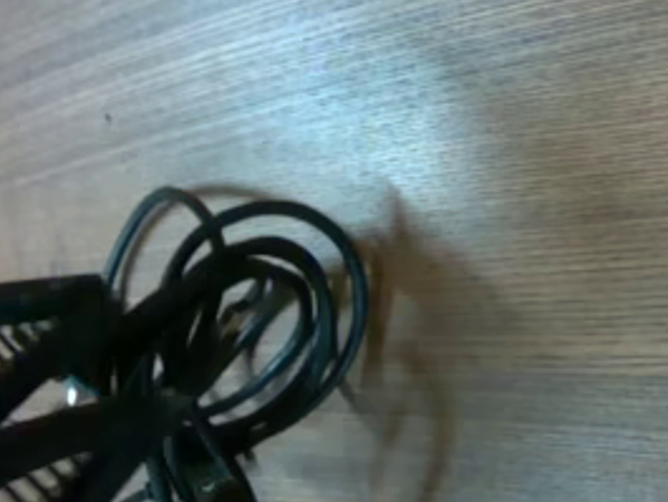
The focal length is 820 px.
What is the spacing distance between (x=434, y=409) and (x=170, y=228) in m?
0.150

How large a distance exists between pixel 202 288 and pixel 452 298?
9.0 centimetres

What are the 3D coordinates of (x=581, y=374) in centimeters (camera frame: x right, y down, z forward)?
(8.4, 4.3, 27.0)

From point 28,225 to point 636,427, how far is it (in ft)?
1.056

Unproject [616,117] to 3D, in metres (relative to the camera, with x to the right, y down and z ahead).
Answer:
(0.090, -0.043, 0.249)

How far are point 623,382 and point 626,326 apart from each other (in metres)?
0.019

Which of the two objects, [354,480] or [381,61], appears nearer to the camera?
[381,61]

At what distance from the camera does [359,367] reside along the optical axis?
33.0 cm

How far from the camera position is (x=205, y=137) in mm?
363

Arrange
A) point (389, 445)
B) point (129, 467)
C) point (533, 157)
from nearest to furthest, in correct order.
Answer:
1. point (129, 467)
2. point (533, 157)
3. point (389, 445)

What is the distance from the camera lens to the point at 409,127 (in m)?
0.298

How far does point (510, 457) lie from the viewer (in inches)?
11.54

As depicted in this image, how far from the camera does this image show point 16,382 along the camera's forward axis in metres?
0.267

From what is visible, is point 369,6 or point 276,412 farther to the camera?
point 276,412

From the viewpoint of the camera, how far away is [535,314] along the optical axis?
0.277 meters

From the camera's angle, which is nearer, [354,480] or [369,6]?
[369,6]

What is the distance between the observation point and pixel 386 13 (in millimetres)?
296

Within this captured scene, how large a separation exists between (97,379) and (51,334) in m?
0.022

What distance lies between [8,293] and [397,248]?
0.128m

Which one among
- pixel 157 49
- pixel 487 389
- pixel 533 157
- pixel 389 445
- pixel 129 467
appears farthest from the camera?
pixel 157 49

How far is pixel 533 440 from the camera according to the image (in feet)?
0.938

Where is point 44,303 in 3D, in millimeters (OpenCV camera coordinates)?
(-82, 15, 259)

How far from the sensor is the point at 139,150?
390 mm
